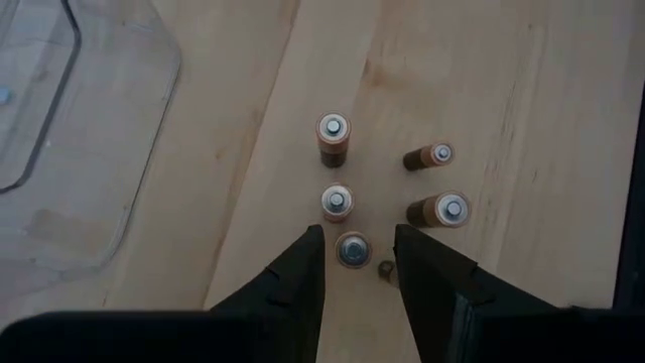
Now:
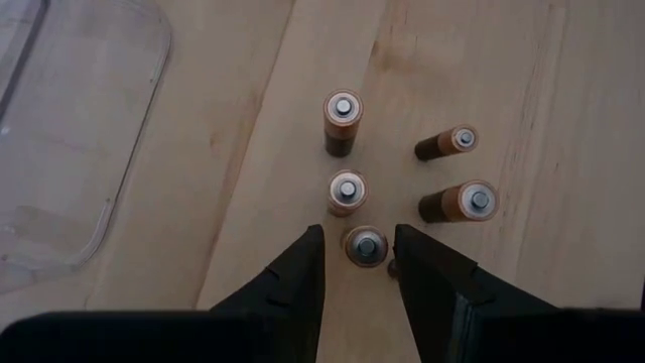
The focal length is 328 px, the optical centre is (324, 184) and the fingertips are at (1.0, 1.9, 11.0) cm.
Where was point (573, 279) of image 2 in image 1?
[550, 280]
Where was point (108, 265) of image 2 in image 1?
[126, 267]
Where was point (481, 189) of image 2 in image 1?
[455, 198]
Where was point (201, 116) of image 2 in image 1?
[208, 131]
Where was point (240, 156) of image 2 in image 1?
[243, 168]
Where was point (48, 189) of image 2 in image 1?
[72, 197]
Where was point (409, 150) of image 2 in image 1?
[398, 161]
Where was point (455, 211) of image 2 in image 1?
[433, 218]
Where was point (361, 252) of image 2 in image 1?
[349, 255]
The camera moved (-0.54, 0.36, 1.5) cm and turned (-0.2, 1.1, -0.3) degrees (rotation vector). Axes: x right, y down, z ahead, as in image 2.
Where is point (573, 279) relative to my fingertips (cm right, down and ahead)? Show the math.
In image 1: (550, 280)
Lens distortion: small
Without the rotation = (550, 280) rotated by (0.2, -1.1, 0.3) degrees = (540, 279)
Shift in x = 540 - 573 = -33 px
Pixels from centre = 540 - 324 = 216 px
Depth = (focal length * move right - pixels from centre * move ahead) / shift = (328 * (-0.54) - 216 * 1.5) / (-33) = (-177.12 - 324) / (-33) = -501.12 / (-33) = 15.2 cm
Right of the camera ≈ 11.7 cm
Down from the camera ≈ 4.5 cm
Offset = (right, down, depth) - fingertips = (11.7, 4.5, 15.2) - (1.0, 1.9, 11.0) = (10.7, 2.6, 4.2) cm
Between the fingers? no
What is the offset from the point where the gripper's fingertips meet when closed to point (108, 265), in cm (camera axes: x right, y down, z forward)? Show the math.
In image 1: (126, 267)
Lens distortion: small
Without the rotation = (126, 267) rotated by (0.2, -1.1, 0.3) degrees = (117, 266)
Shift in x = 117 - 108 = 9 px, too small to triangulate
Estimated depth ≈ 15.5 cm
Right of the camera ≈ -10.4 cm
Down from the camera ≈ 3.9 cm
Offset = (right, down, depth) - fingertips = (-10.4, 3.9, 15.5) - (1.0, 1.9, 11.0) = (-11.4, 2.0, 4.5) cm
Between the fingers? no
